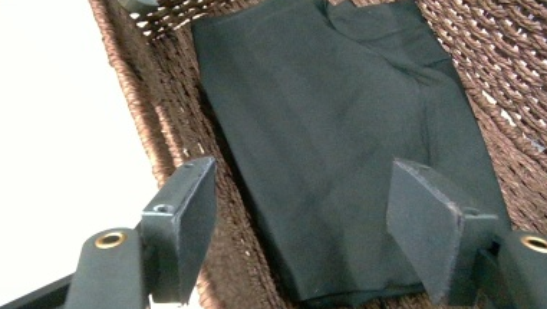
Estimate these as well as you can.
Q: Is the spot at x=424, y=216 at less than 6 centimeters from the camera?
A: Nope.
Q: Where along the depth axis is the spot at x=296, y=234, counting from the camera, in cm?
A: About 21 centimeters.
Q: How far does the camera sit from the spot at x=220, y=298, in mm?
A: About 119 millimeters.
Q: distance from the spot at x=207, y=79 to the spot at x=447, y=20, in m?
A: About 0.22 meters.
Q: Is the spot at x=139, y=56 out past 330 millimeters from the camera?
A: Nope.
